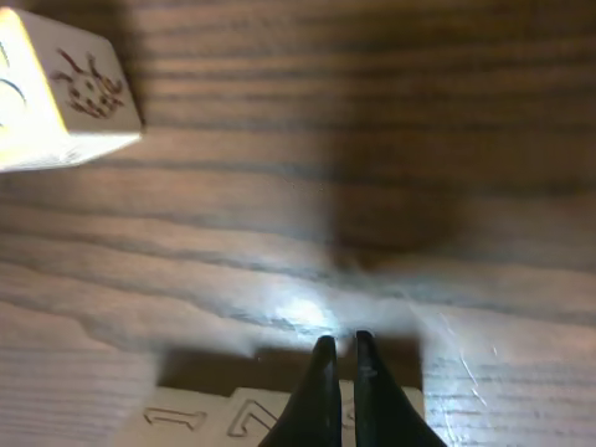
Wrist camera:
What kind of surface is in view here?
It's a dark brown wood surface with visible grain and a bit of glare.
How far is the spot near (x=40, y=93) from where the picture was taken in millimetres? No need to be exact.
95 mm.
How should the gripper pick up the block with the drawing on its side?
Close the jaws gently on two opposite flat faces and lift straight up.
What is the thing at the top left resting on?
The pale block at the top left is resting on the dark wooden surface.
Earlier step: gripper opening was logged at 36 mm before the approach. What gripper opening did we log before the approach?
36 mm
